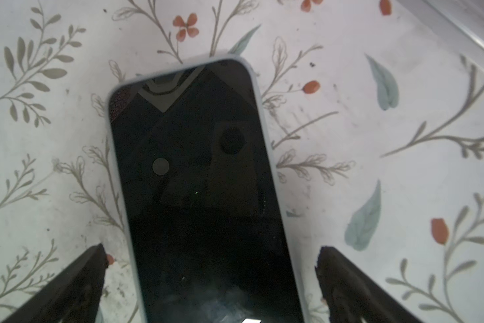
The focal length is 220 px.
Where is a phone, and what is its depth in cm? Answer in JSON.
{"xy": [216, 285], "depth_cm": 10.8}
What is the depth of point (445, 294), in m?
0.103
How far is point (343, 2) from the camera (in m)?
0.110
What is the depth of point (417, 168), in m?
0.105
